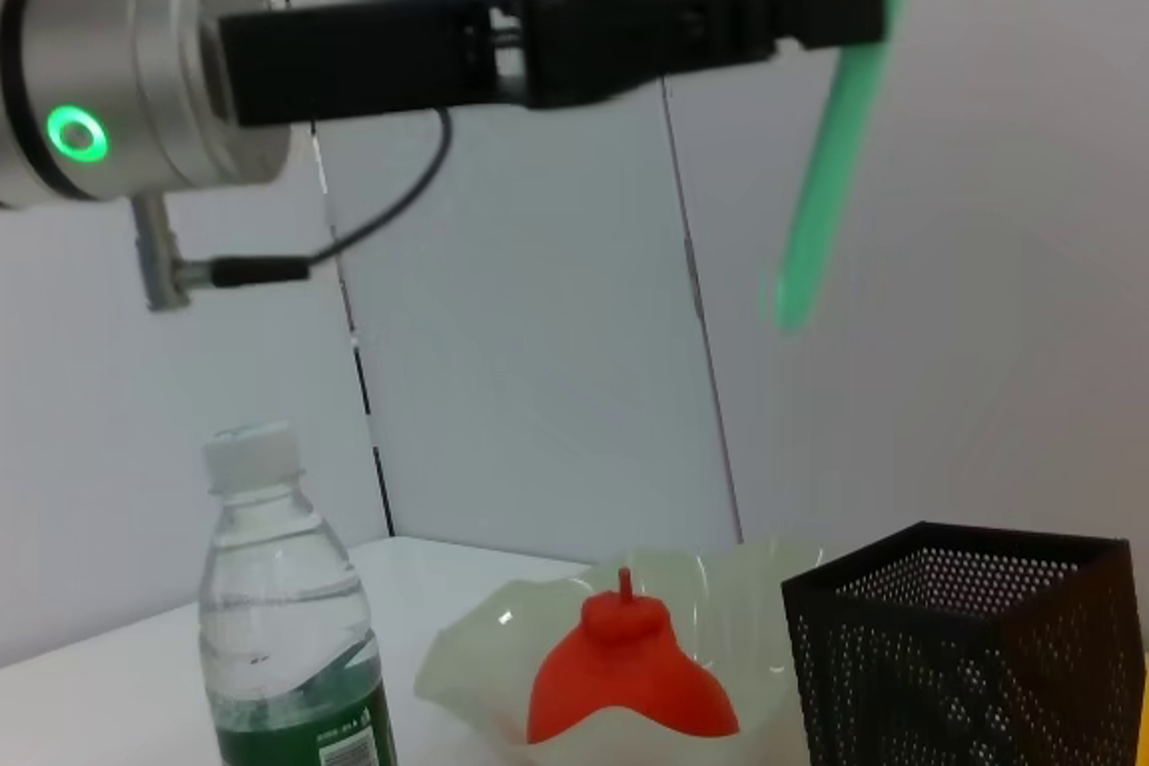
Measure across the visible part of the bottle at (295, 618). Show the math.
True span ≈ 5.7 cm
Endpoints: (200, 634), (368, 606)
Apparent span = √((368 - 200)² + (634 - 606)²) = 170 px
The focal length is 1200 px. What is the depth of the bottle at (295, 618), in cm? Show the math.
Depth = focal length × true span / apparent span = 1200 × 5.7 / 170 = 40.2 cm
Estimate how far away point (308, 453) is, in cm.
100.2
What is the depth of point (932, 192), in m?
0.578
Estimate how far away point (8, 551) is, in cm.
86.5
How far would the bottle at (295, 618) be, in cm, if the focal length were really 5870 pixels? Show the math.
Depth = focal length × true span / apparent span = 5870 × 5.7 / 170 = 196.8 cm
